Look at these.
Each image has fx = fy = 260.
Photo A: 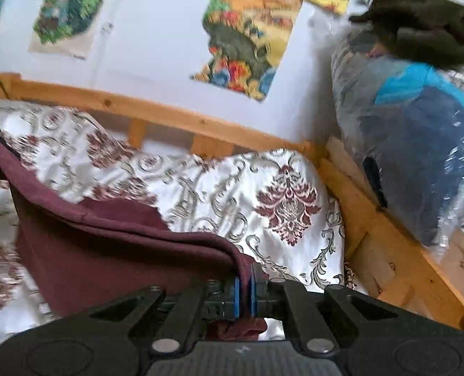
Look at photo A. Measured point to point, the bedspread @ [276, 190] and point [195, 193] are 19 cm apart.
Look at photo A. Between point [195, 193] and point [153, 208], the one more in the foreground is point [153, 208].
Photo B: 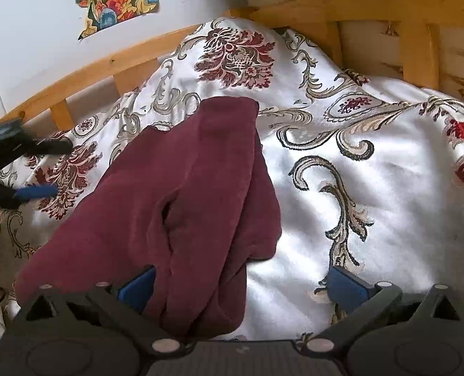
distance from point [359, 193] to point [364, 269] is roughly 5 cm
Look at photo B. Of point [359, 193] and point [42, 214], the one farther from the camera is point [42, 214].
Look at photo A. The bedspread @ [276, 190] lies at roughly 60 cm from the camera.
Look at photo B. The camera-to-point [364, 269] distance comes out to 14 cm.
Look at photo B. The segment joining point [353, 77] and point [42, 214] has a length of 52 cm.
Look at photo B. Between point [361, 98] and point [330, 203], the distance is 14 cm.
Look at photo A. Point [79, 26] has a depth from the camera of 61 cm.
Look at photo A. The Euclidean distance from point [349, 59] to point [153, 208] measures 57 cm.
